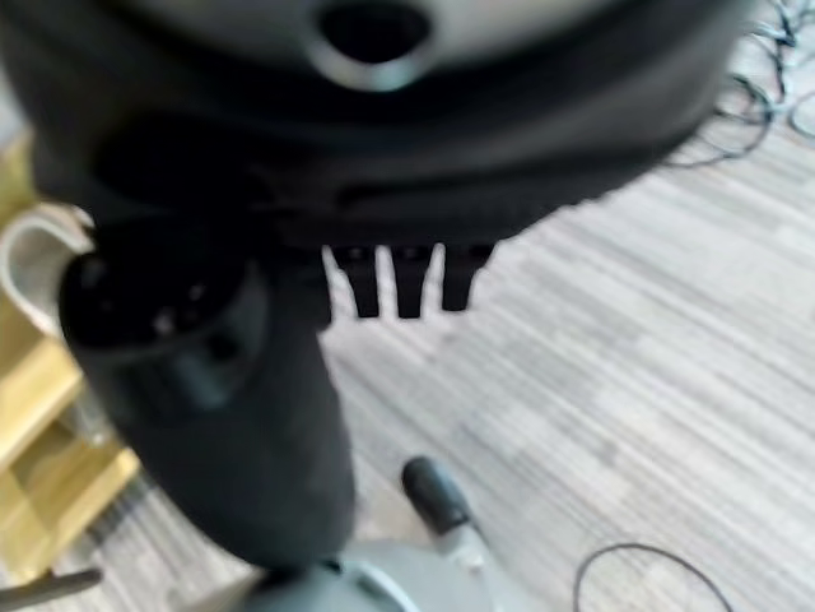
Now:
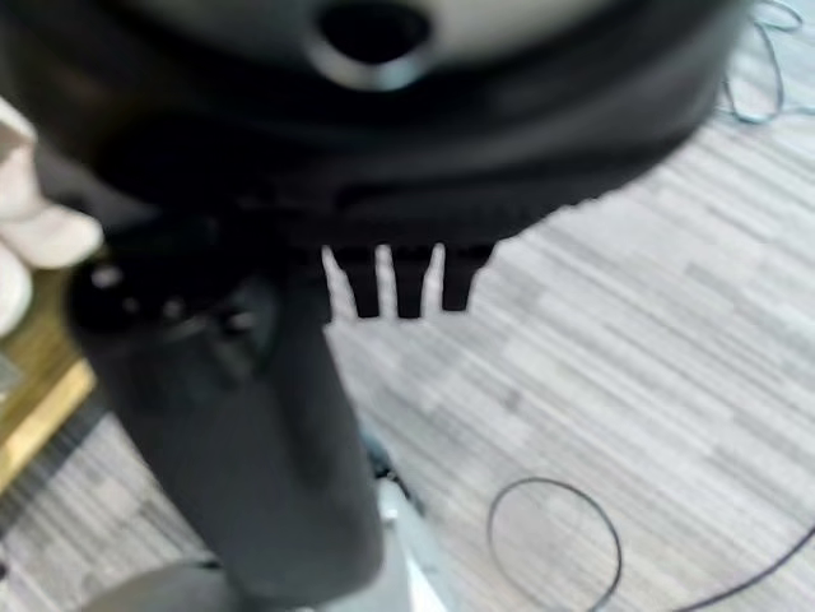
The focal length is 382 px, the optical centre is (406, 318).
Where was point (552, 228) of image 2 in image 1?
[650, 266]
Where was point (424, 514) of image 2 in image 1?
[507, 568]
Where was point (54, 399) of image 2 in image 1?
hidden
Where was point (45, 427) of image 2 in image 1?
hidden
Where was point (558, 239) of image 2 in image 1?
[658, 278]
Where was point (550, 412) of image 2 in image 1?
[652, 469]
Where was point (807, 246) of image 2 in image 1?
out of view
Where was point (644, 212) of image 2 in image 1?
[760, 249]
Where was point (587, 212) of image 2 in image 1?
[691, 249]
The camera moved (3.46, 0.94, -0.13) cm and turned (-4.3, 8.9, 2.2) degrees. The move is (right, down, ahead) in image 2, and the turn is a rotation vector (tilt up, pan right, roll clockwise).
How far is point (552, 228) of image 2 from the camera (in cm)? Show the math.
In image 1: (650, 266)
Lens distortion: small
Without the rotation = (650, 266) rotated by (4.3, -8.9, -2.2) degrees = (573, 234)
Shift in x = 573 - 552 = 21 px
Pixels from centre = 573 - 406 = 167 px
Depth = (focal length * move right - pixels from centre * move ahead) / shift = (382 * 3.46 - 167 * (-0.13)) / 21 = (1321.72 - (-21.71)) / 21 = 1343.43 / 21 = 64.0 cm
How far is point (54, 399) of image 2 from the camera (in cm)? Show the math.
In image 1: hidden, so can't triangulate
Depth: about 48.3 cm
